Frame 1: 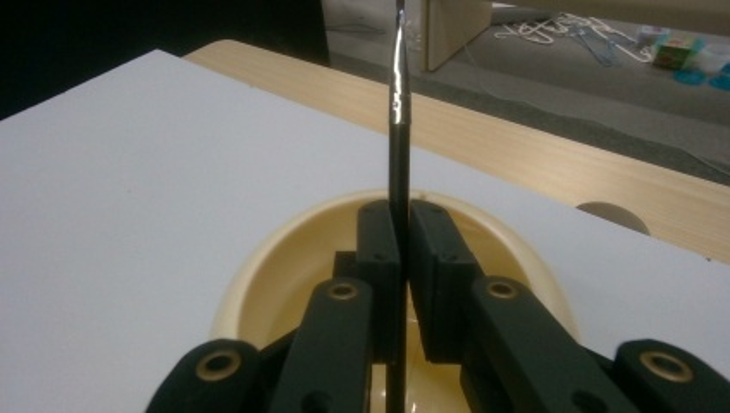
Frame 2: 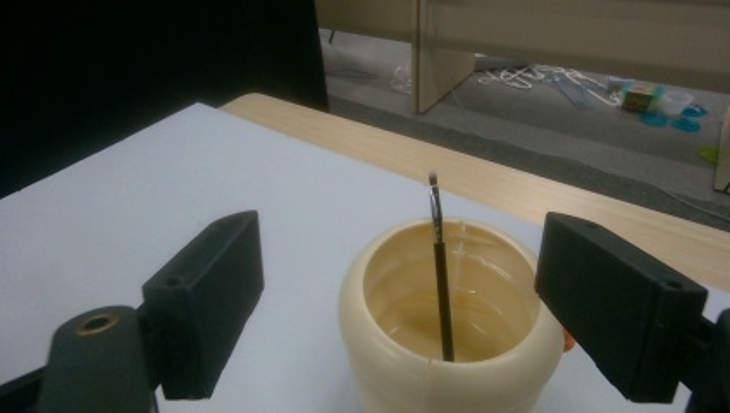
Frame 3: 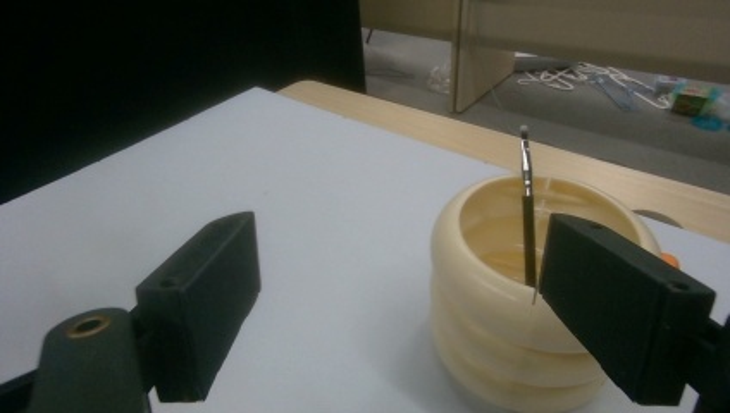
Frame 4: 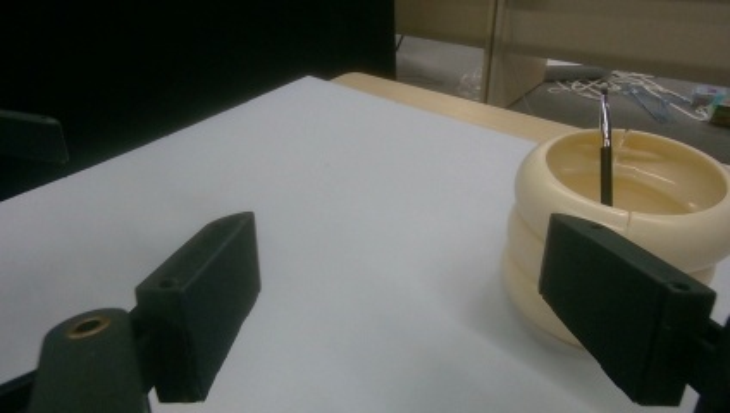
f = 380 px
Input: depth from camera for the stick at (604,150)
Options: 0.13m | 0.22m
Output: 0.22m
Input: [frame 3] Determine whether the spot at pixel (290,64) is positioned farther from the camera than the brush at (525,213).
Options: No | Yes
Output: Yes
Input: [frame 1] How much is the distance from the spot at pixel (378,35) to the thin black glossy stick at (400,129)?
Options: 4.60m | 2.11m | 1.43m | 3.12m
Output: 2.11m
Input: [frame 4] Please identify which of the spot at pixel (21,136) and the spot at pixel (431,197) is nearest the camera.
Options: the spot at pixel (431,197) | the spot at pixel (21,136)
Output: the spot at pixel (21,136)
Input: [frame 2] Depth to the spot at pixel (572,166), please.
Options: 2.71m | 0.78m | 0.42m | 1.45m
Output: 1.45m
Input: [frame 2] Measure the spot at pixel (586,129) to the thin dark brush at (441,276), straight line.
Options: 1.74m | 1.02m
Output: 1.74m
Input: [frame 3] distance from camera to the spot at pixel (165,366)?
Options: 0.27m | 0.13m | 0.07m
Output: 0.07m
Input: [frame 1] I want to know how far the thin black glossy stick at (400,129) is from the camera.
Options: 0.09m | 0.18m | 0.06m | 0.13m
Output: 0.09m
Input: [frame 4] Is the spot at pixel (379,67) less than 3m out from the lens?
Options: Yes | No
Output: Yes
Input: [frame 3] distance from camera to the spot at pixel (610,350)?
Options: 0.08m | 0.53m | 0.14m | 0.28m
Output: 0.08m
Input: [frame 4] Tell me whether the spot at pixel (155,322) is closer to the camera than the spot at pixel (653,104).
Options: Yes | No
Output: Yes
